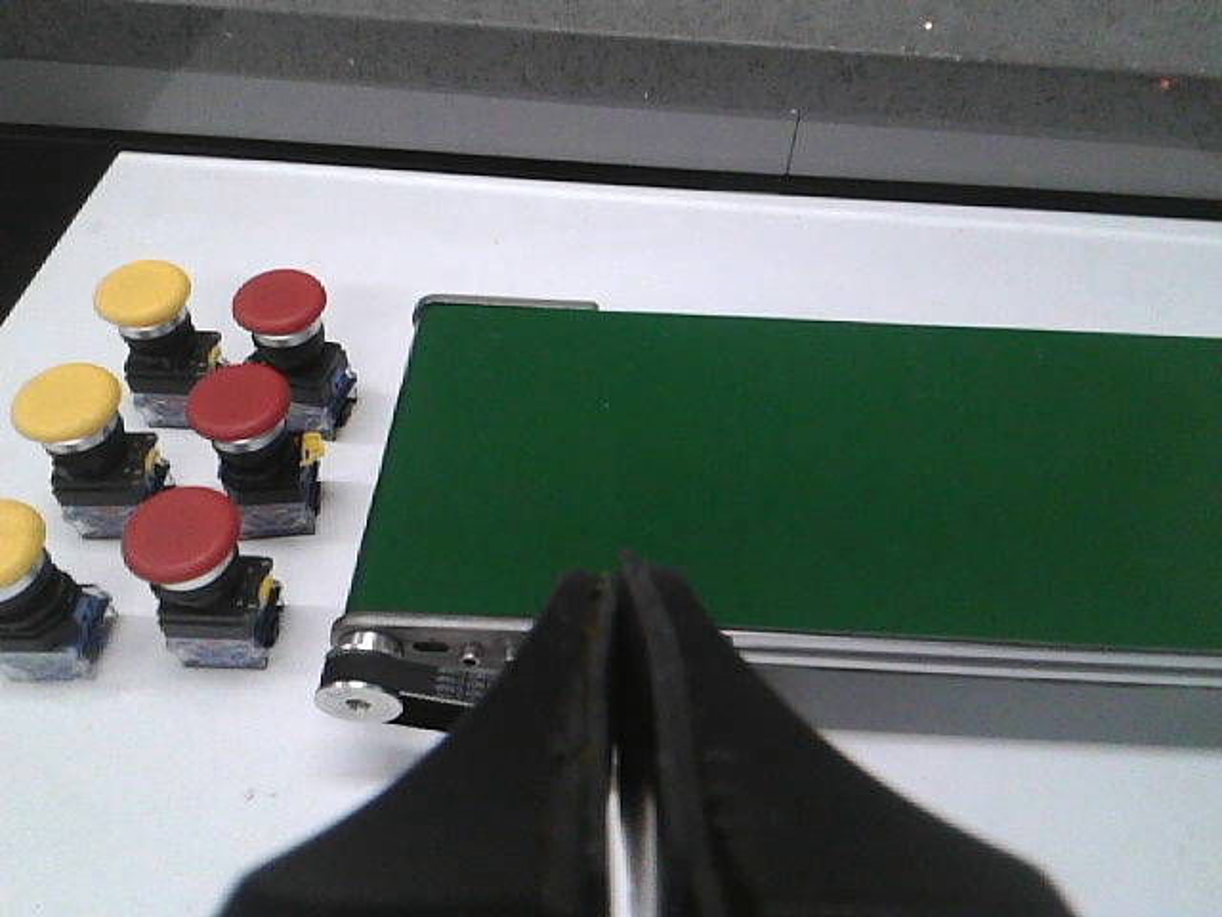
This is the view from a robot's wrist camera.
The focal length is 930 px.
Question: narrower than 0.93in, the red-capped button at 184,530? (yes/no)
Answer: No

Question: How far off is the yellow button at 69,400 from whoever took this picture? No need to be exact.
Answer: Estimated at 14in.

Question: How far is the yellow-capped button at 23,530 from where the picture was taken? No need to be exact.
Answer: It's roughly 12in from the lens.

